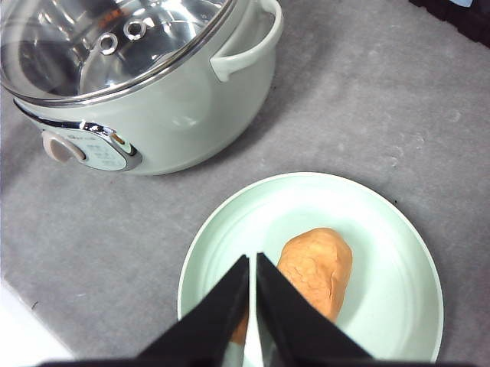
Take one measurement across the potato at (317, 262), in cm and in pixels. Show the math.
True size ≈ 5.1 cm
Endpoints: (293, 238), (344, 289)
Apparent size = √((344 − 293)² + (289 − 238)²) = 72 px
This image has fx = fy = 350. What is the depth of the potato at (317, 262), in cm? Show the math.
Distance from the camera = focal length × true size ÷ apparent size = 350 × 5.1 ÷ 72 = 24.8 cm
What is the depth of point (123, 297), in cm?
32.5
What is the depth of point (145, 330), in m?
0.308
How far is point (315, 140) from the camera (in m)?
0.348
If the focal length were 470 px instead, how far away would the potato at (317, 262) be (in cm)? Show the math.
Distance from the camera = focal length × true size ÷ apparent size = 470 × 5.1 ÷ 72 = 33.3 cm
